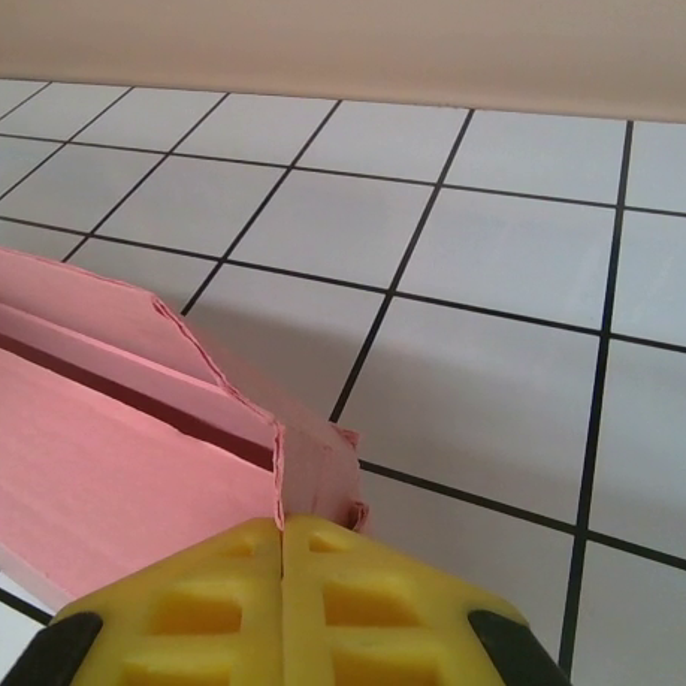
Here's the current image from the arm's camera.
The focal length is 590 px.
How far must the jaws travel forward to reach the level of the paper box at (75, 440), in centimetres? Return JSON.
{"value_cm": 4.7}
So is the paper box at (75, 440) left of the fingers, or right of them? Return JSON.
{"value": "left"}
